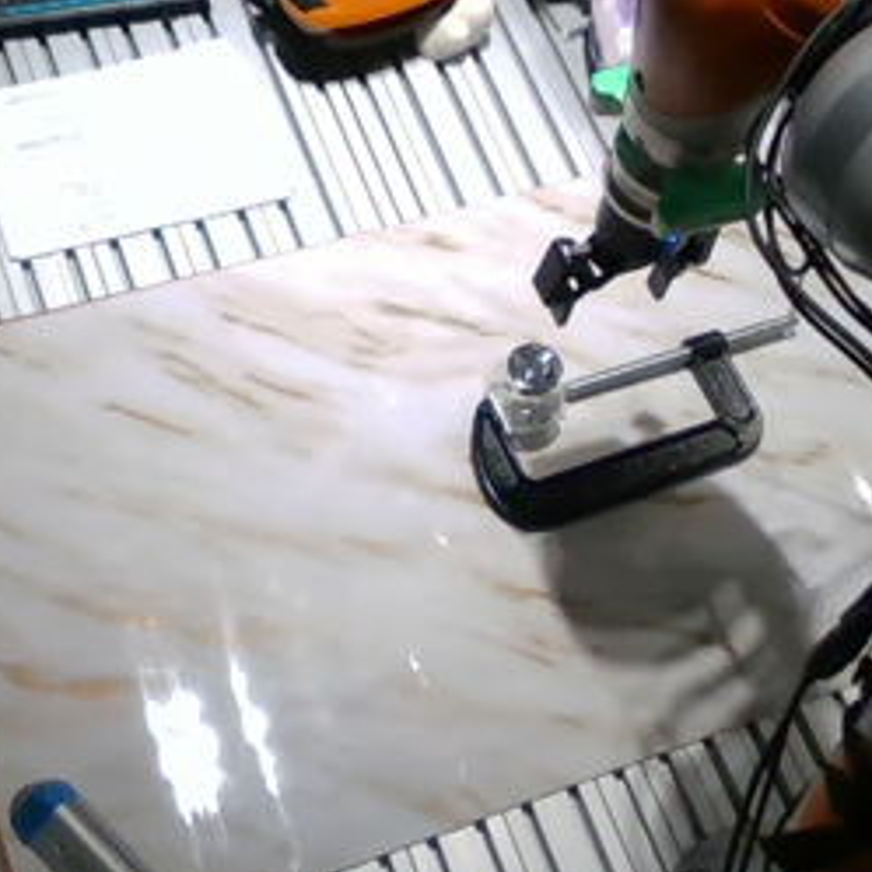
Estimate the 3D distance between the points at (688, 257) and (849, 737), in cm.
48.8
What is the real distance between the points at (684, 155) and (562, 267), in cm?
16.9
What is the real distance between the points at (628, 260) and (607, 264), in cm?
1.8
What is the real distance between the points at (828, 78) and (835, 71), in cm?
0.5
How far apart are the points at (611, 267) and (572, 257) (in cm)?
4.4
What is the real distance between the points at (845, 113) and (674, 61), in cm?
18.3
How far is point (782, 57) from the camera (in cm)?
99.7
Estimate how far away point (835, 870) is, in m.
0.966
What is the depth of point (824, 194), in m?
0.884
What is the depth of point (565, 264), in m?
1.242
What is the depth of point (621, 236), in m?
1.219
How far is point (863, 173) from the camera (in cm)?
85.4
